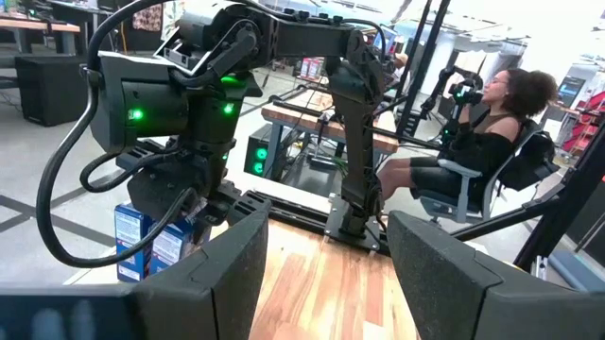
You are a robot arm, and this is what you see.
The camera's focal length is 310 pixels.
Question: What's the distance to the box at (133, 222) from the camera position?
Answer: About 375 mm.

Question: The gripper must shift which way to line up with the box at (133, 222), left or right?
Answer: Left.

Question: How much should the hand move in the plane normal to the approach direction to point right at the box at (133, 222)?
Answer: 221 mm to the left; 131 mm down.

